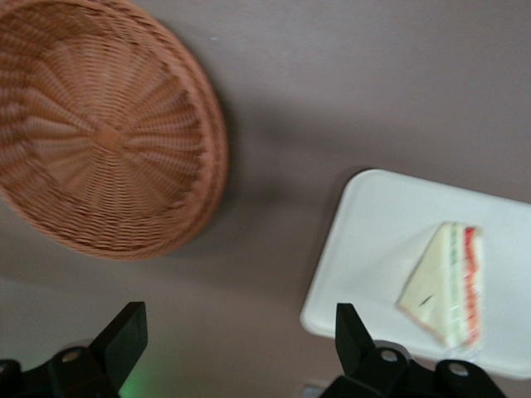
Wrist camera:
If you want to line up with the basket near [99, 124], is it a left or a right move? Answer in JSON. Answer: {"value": "left"}
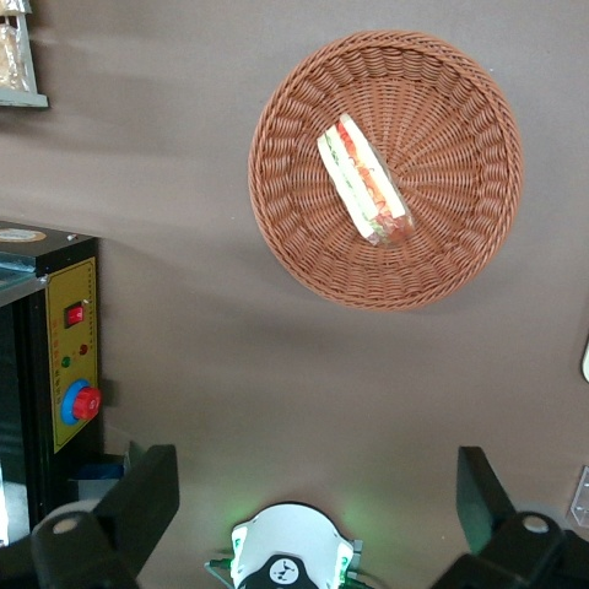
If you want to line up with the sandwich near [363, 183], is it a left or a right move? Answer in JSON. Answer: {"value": "right"}
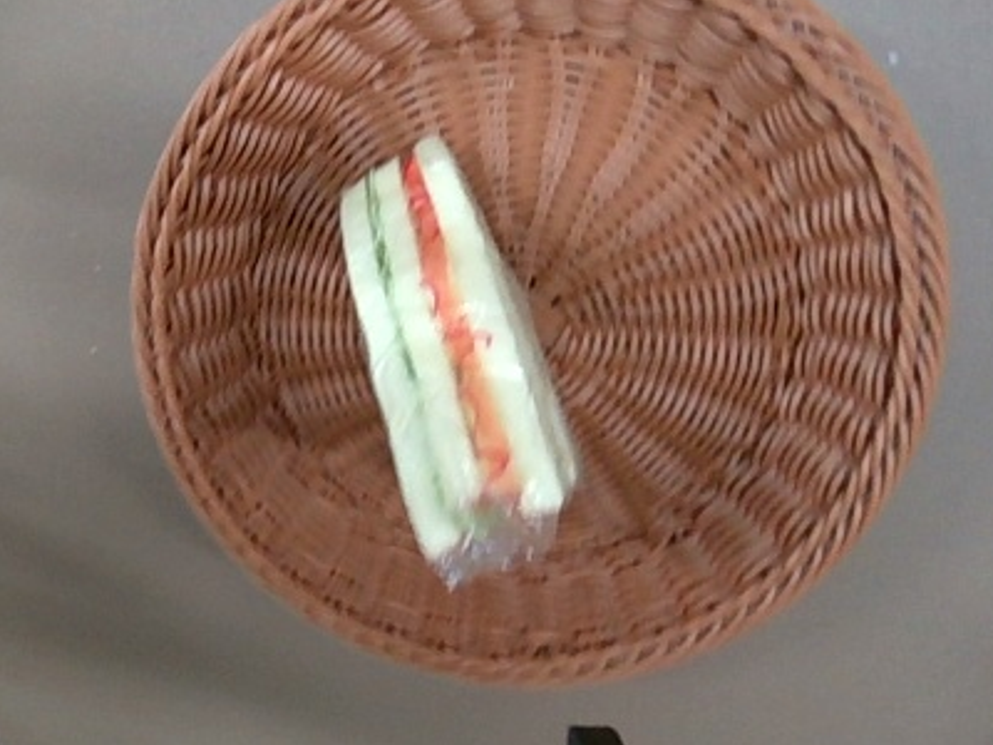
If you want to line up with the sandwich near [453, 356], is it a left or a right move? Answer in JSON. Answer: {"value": "right"}
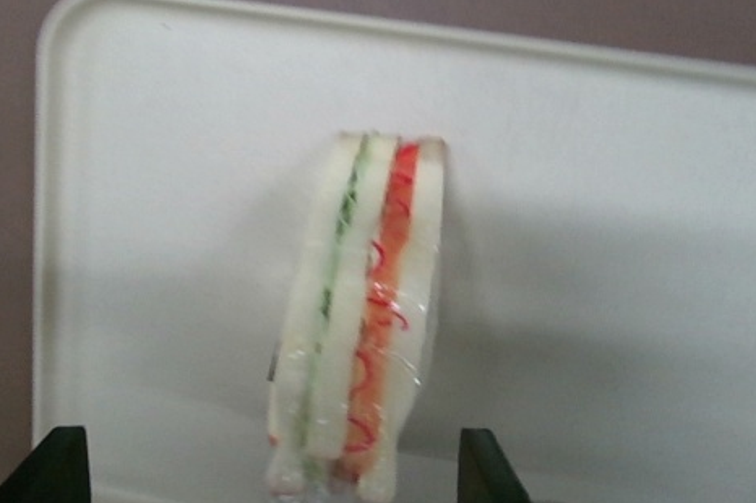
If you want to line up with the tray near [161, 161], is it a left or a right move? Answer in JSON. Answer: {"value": "left"}
